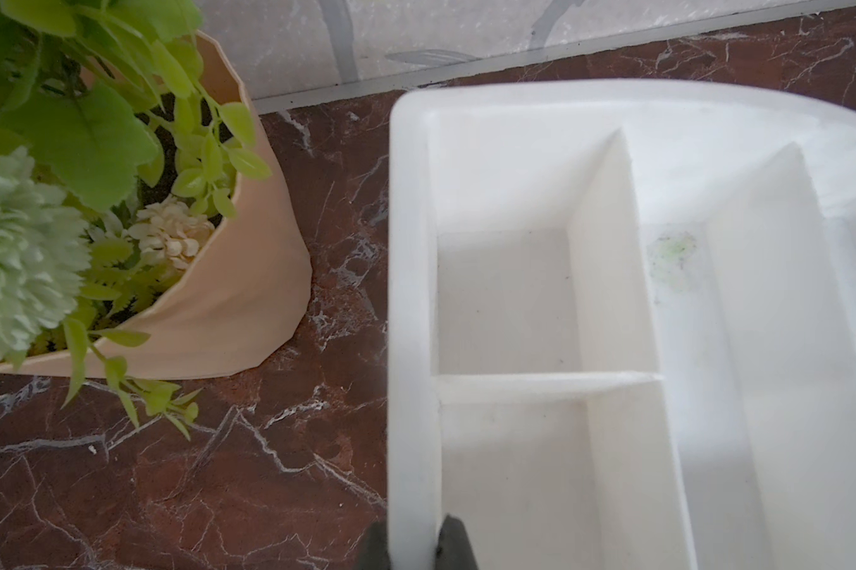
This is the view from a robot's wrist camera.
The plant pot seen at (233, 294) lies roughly 17.9 centimeters from the fingertips.
